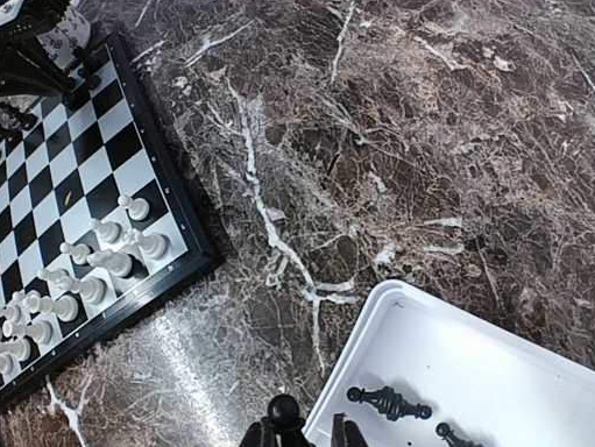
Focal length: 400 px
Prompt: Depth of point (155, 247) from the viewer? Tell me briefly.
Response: Estimated at 25.0 centimetres.

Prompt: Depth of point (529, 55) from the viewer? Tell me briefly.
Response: Estimated at 24.1 centimetres.

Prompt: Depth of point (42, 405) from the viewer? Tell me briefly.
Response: Estimated at 26.5 centimetres.

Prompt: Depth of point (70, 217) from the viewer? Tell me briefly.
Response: Estimated at 28.7 centimetres.

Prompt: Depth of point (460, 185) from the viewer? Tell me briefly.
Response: Estimated at 23.0 centimetres.

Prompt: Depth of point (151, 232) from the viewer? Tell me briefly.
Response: Estimated at 25.9 centimetres.

